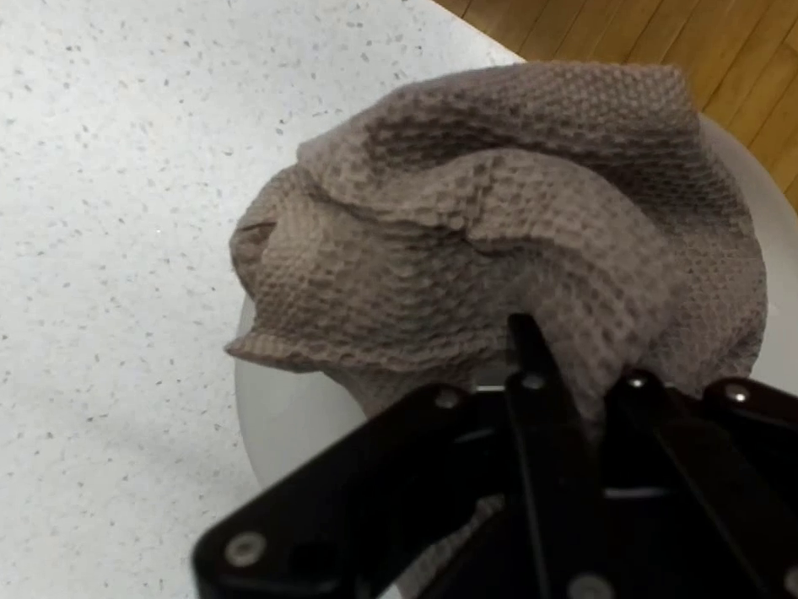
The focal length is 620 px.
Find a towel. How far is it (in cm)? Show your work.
Pixel: (432, 244)
Endpoints: (495, 363), (504, 65)
Apparent size = √((504 − 495)² + (363 − 65)²) = 298 px
Real size ≈ 7.6 cm
Distance = focal length × real size / apparent size = 620 × 7.6 / 298 = 15.8 cm
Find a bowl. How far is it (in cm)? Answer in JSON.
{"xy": [795, 311], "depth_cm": 24.9}
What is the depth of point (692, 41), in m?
1.136
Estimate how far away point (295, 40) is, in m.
0.258
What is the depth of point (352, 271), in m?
0.160
